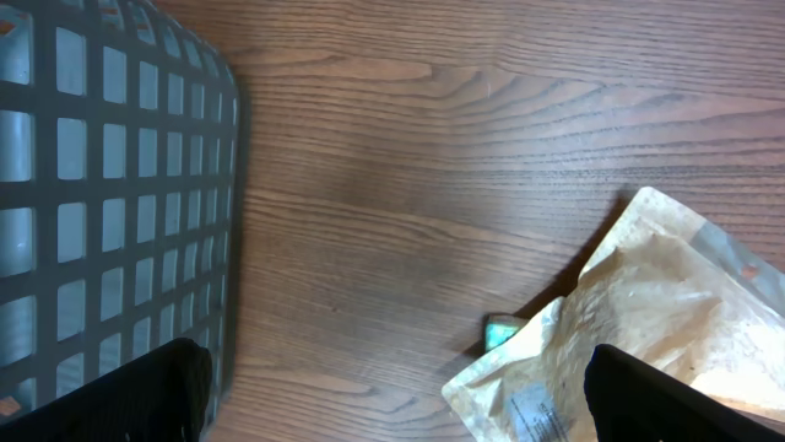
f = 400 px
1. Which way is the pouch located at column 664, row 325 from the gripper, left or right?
Right, as far as I can tell.
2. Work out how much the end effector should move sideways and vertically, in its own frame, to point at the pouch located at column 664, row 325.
It's 15.2 centimeters to the right and 7.7 centimeters down.
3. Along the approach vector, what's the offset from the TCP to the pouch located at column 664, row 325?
Approximately 10.2 centimeters.
